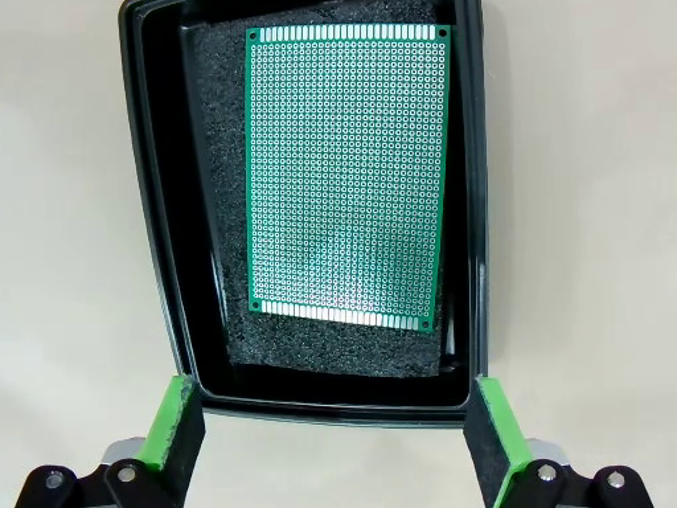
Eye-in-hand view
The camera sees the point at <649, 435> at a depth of 0.201 m.
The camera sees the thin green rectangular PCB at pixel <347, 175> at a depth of 0.186 m.
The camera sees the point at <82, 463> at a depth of 0.307 m.
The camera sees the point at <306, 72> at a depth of 0.177 m.
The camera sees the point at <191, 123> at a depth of 0.194 m.
